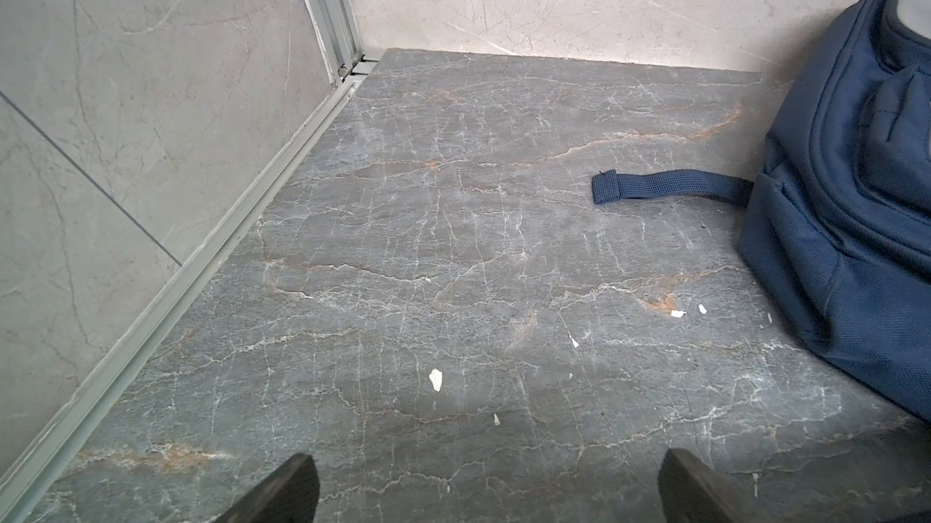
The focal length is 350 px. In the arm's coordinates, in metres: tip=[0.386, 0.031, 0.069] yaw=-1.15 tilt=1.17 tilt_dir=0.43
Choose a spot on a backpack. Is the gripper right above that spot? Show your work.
Backpack: pixel (867, 239)
Where the gripper would land: (493, 518)
Offset right in the picture: about 0.166 m
Offset up in the picture: about 0.090 m
Picture right, in the arm's axes = (cos(yaw), sin(yaw)) = (cos(-1.15), sin(-1.15)) = (0.408, -0.913)
Picture up, in the arm's axes = (-sin(yaw), cos(yaw)) = (0.913, 0.408)
Move = offset right * picture right + offset up * picture up = 0.166 * (0.408, -0.913) + 0.090 * (0.913, 0.408) = (0.150, -0.115) m
Goal = tip + move = (0.386, 0.031) + (0.150, -0.115) = (0.536, -0.084) m
Distance to move = sqrt(0.150^2 + (-0.115)^2) = 0.189 m
Lined up (within 0.02 m)? 0.189 >= 0.02, so no
